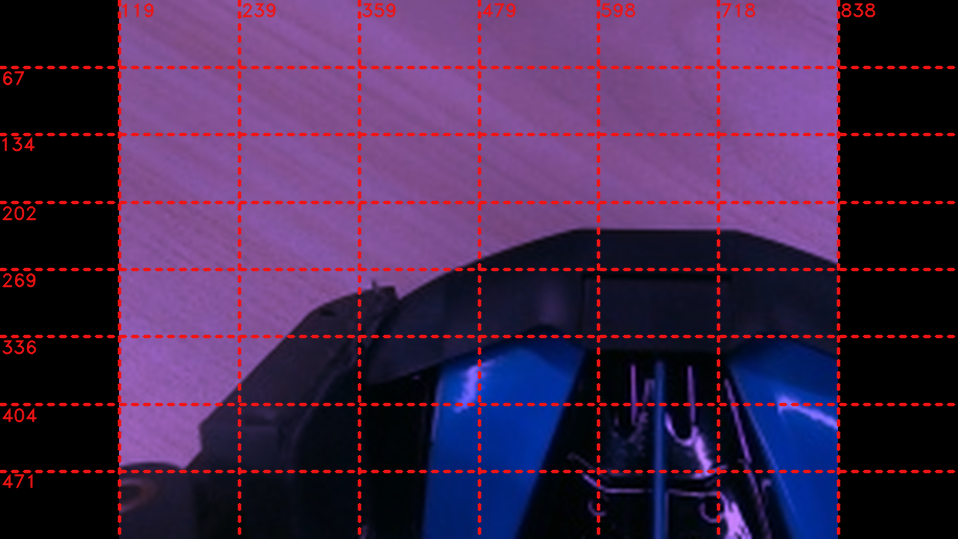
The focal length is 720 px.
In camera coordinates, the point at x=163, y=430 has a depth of 124 millimetres.
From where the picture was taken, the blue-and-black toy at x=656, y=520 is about 69 millimetres away.
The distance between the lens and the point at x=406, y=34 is 134 millimetres.
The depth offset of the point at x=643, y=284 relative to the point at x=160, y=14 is -72 millimetres.
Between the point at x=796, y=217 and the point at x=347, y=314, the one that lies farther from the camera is the point at x=796, y=217.
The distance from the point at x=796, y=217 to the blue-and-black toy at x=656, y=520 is 66 millimetres.
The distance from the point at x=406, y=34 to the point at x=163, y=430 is 79 millimetres.
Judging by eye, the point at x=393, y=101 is 131 millimetres from the camera.
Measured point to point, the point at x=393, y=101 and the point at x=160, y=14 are 49 millimetres apart.
